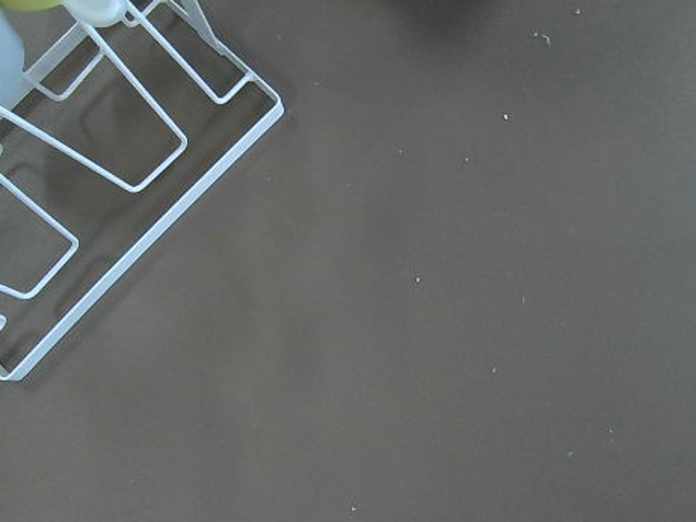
The point at (263, 305) is at a depth of 401 mm.
Measured in 3D, the distance from the point at (346, 20) to the point at (2, 53) is 195 mm.
The range from the camera to the point at (240, 125) is 423 mm.
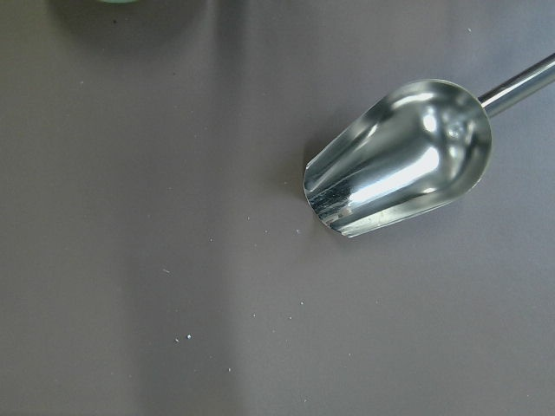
The point at (25, 225) is at a depth of 343 mm.
Measured in 3D, the distance from the metal scoop at pixel (399, 160) to the point at (332, 370) is 190 mm.
The range from the camera to the point at (365, 120) is 316 mm.
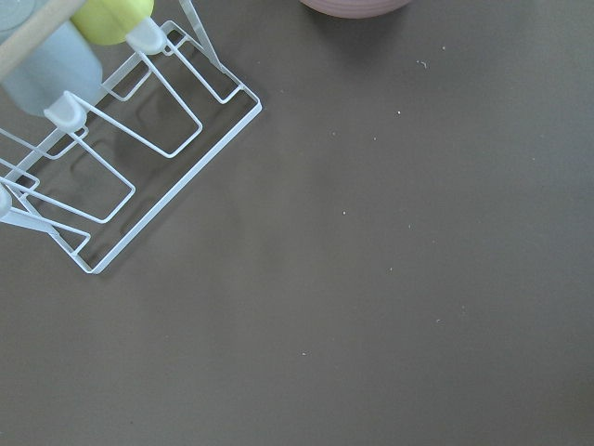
The point at (413, 202) is at a depth of 396 mm.
Measured in 3D, the distance from the point at (413, 202) to the point at (134, 247) is 262 mm.
The range from the camera to the point at (355, 127) is 410 mm.
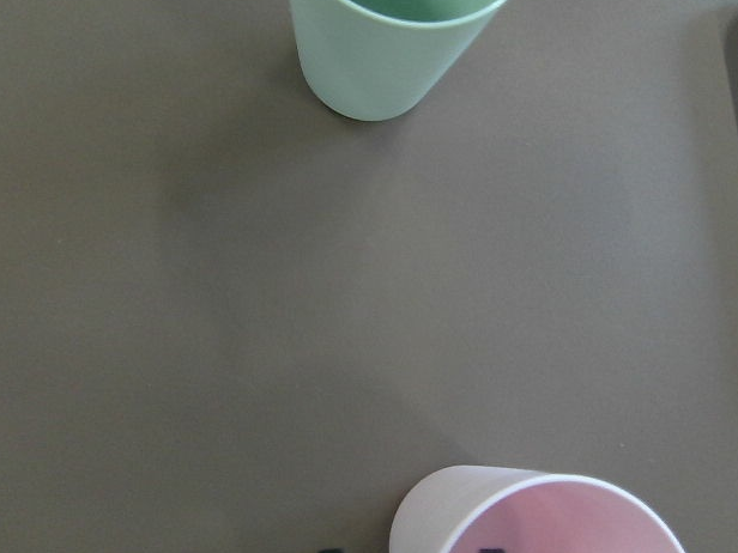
The point at (355, 350) is at a depth of 218 mm.
Measured in 3D, the distance from the point at (355, 350) to the point at (593, 83) is 167 mm.
The range from the camera to the point at (671, 65) is 269 mm.
